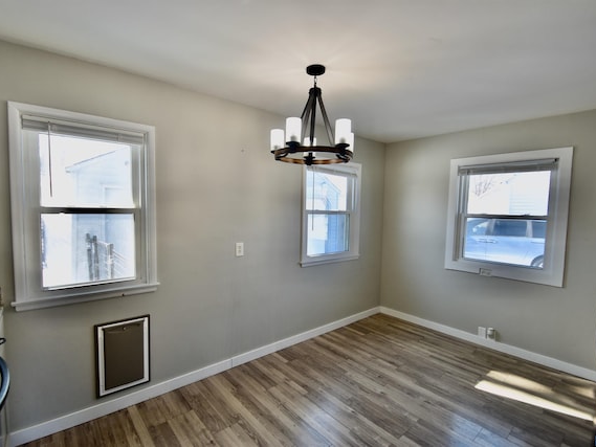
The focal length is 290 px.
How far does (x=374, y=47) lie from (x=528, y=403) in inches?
118

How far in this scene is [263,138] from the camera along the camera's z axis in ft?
9.58

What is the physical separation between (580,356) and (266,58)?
12.6ft

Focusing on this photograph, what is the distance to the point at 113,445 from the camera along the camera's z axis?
1.86 m

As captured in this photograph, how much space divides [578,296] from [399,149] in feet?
8.26

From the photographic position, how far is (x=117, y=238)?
217 centimetres

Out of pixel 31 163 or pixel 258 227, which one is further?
pixel 258 227

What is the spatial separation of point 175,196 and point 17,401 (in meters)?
1.66

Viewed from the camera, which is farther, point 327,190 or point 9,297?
point 327,190

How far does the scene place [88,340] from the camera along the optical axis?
203 centimetres

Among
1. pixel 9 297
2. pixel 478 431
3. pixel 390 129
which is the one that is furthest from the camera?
pixel 390 129

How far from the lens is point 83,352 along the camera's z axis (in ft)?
6.60

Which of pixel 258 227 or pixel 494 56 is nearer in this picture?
pixel 494 56

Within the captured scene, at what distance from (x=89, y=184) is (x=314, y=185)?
7.24 feet

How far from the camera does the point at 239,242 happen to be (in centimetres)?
280

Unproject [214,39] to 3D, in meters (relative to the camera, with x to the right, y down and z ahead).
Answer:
(-0.49, -1.08, 1.70)

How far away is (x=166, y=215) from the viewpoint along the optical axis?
7.63 feet

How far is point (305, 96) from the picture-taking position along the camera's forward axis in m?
2.56

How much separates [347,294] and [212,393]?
210cm

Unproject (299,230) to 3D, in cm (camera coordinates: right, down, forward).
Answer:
(1, 8, 326)

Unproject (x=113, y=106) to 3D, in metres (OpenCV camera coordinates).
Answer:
(-1.33, -0.85, 2.07)

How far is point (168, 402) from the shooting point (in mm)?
2296

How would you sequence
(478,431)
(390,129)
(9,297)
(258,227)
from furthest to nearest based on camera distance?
1. (390,129)
2. (258,227)
3. (478,431)
4. (9,297)
